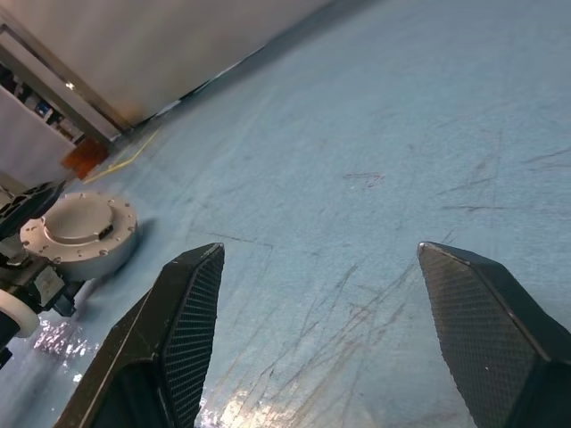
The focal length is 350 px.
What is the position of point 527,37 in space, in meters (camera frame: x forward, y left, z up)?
(0.192, -0.135, 0.098)

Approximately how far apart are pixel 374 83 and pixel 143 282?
240mm

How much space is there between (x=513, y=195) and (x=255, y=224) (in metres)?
0.148

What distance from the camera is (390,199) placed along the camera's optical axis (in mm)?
176

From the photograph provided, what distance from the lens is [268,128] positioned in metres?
0.343

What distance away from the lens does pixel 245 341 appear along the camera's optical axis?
175mm

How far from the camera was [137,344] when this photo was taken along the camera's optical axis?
6.3 centimetres

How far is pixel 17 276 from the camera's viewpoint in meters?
0.267

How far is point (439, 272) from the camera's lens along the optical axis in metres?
0.094

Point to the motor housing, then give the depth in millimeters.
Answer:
(83,234), 304 millimeters

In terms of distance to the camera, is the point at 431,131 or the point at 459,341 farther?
the point at 431,131

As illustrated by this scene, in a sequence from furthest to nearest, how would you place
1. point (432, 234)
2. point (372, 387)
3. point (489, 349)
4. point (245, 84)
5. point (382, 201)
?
point (245, 84) > point (382, 201) > point (432, 234) > point (372, 387) > point (489, 349)

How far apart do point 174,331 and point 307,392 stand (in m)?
0.092

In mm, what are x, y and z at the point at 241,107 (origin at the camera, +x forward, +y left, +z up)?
(454, 52, 139)

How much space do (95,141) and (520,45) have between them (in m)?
0.974

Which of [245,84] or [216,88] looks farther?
[216,88]

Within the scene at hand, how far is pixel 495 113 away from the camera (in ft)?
0.558

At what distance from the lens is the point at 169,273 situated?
0.260 feet
